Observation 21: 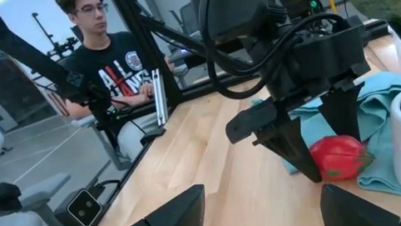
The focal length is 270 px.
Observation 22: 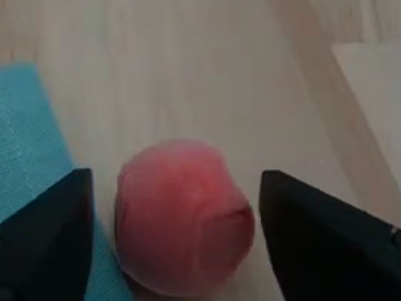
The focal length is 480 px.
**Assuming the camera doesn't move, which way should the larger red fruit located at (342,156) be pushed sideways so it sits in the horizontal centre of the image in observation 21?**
left

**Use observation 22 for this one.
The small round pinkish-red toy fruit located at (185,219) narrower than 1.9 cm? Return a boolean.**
false

